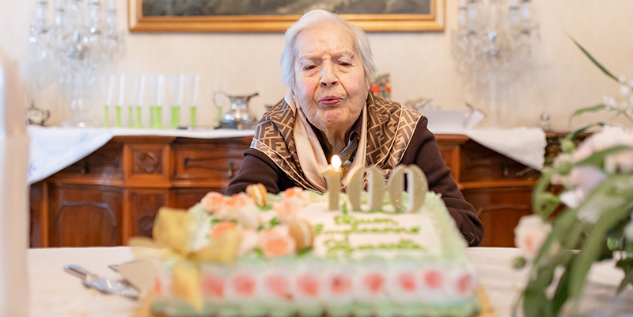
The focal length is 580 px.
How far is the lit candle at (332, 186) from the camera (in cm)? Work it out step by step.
Edges: (332, 155), (332, 210)
Physical size ≈ 9.5 cm
Size in the image = 210 - 155 = 55 px
Distance from the camera = focal length · physical size / size in the image = 580 · 9.5 / 55 = 100.2 cm
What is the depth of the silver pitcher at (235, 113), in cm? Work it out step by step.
Edges: (213, 95), (258, 95)
Physical size ≈ 25.4 cm
Size in the image = 258 - 213 = 45 px
Distance from the camera = focal length · physical size / size in the image = 580 · 25.4 / 45 = 327.4 cm
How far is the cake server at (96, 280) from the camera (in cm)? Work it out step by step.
Edges: (64, 271), (139, 294)
Physical size ≈ 12.4 cm
Size in the image = √((139 - 64)² + (294 - 271)²) = 78 px
Distance from the camera = focal length · physical size / size in the image = 580 · 12.4 / 78 = 92.2 cm
